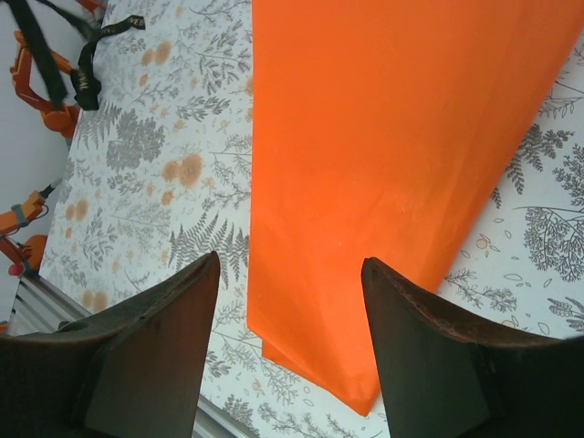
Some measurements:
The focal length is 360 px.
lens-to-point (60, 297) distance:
63.1 cm
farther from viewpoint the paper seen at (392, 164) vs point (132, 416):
the paper seen at (392, 164)
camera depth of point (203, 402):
41.2 cm
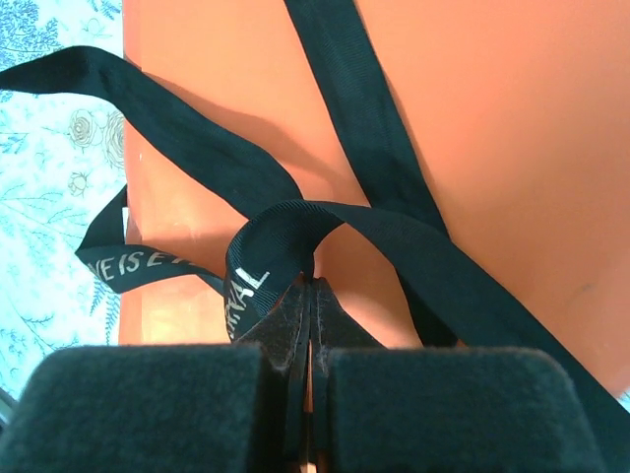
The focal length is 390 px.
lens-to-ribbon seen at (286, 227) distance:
13.5 cm
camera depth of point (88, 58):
17.0 cm
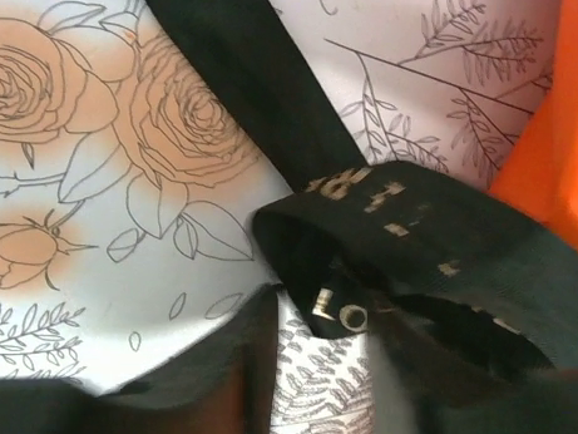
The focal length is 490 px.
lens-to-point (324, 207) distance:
13.1 cm
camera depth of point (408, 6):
13.7 cm
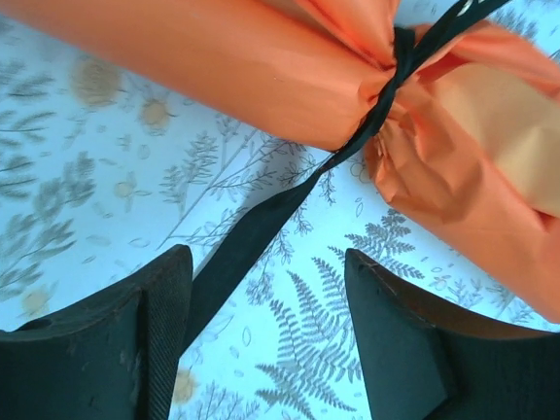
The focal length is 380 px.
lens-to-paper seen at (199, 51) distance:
15.4 cm
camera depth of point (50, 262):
22.7 cm
